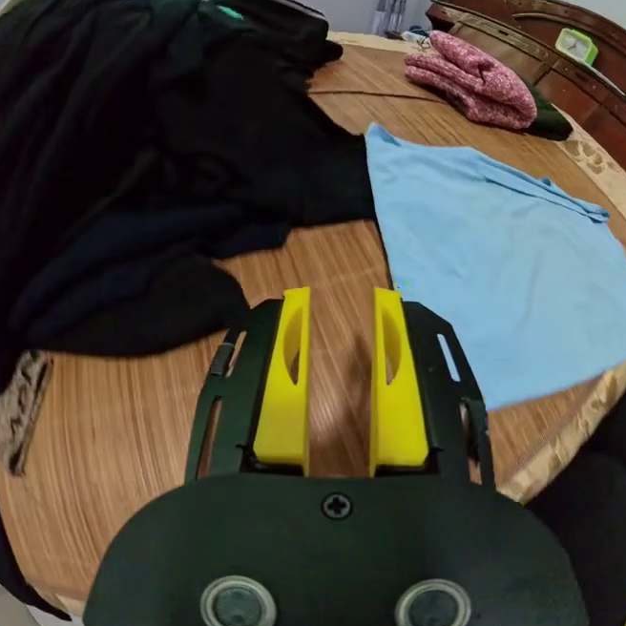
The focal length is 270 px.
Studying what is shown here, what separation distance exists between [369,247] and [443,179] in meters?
0.20

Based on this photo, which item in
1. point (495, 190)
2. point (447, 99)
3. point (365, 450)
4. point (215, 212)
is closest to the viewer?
point (365, 450)

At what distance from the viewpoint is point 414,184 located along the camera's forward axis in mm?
327

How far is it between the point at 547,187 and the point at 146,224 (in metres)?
0.70

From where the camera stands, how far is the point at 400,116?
46.3 cm

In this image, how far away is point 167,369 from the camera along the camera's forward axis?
0.22 metres

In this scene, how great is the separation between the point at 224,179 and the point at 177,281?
11.4 cm

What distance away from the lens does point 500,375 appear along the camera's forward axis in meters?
0.23

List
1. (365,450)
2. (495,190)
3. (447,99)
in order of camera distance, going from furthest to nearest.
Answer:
1. (447,99)
2. (495,190)
3. (365,450)

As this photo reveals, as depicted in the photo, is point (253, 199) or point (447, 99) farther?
point (447, 99)

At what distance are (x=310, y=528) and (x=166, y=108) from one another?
0.32m

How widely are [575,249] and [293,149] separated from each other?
0.51 meters

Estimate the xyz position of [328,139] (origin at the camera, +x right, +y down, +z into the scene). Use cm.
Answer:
(2.0, -26.0, 35.4)

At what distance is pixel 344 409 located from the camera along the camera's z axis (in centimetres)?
21.8

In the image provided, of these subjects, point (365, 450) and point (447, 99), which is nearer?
point (365, 450)

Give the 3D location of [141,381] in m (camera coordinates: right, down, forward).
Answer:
(-0.155, 0.062, 0.212)

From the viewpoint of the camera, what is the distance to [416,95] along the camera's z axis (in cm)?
53.1

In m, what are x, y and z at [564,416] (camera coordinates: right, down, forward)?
(0.282, 0.125, 0.208)

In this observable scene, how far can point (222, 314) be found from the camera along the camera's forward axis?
229 mm

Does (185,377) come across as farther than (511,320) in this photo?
No

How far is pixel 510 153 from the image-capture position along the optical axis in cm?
47.0

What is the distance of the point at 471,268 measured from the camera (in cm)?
28.8
